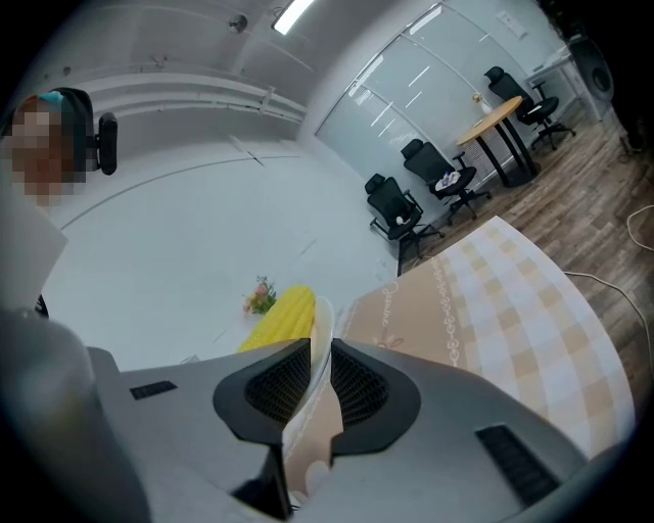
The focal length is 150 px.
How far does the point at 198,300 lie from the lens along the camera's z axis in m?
0.591

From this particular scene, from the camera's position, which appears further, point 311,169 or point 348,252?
point 311,169

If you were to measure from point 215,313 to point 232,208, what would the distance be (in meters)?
0.699

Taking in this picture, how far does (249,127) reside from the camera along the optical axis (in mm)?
1767

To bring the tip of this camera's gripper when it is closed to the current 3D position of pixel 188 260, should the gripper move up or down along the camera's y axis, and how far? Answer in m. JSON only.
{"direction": "up", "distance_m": 0.061}

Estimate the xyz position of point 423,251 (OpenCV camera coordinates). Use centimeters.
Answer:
(125.9, -13.8, 178.5)

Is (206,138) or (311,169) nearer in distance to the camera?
(206,138)

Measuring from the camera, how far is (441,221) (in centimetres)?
184.7

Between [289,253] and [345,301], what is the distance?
1.716ft

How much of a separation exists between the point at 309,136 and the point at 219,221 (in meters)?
2.309

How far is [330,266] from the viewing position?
3.926ft

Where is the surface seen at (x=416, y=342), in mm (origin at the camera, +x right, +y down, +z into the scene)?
(175, 153, 252)

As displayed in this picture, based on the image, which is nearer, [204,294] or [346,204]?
[204,294]

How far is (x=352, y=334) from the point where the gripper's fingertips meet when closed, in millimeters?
390

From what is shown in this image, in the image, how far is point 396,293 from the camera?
16.64 inches

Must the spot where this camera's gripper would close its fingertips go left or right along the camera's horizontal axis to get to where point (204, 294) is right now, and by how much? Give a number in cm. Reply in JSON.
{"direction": "left", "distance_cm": 56.1}

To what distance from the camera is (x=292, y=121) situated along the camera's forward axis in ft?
6.365

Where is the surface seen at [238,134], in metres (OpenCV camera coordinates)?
(-1.106, -1.649, 1.501)

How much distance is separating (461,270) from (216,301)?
35.77 inches

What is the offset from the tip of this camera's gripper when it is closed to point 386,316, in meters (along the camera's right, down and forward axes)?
(0.172, 0.090, 0.279)

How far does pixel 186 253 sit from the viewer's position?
0.645 m

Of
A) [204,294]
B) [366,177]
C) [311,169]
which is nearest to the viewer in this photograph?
[204,294]

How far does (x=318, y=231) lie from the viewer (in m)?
1.330

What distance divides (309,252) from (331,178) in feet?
5.213

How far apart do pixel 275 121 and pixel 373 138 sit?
1.774 meters

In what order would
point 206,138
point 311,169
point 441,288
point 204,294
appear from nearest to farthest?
point 441,288, point 204,294, point 206,138, point 311,169

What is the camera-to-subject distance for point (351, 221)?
1.786 m
